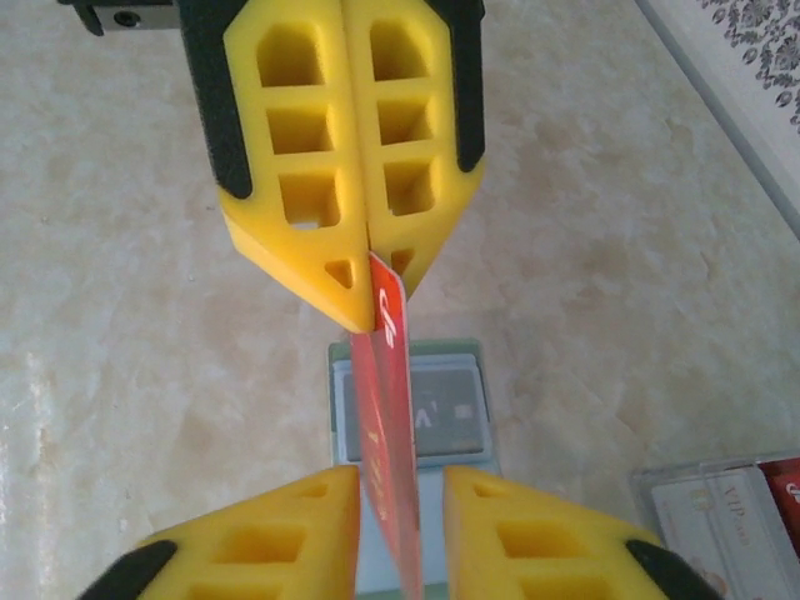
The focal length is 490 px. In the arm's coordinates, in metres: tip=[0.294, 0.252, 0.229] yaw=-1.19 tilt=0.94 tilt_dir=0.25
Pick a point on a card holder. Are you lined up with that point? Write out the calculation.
Card holder: at (438, 419)
Spot straight below the gripper: (332, 538)
Offset right in the image ~ 0.061 m
Offset up in the image ~ 0.067 m
Image right, in the arm's axes = (cos(yaw), sin(yaw)) = (cos(-1.19), sin(-1.19)) = (0.372, -0.928)
Image up, in the arm's axes = (-sin(yaw), cos(yaw)) = (0.928, 0.372)
Move = offset right * image right + offset up * image up = 0.061 * (0.372, -0.928) + 0.067 * (0.928, 0.372) = (0.085, -0.032) m
Target = tip + move = (0.294, 0.252) + (0.085, -0.032) = (0.379, 0.220) m
Distance to move = sqrt(0.085**2 + (-0.032)**2) = 0.091 m
Lined up (within 0.02 m)? 0.091 >= 0.02, so no
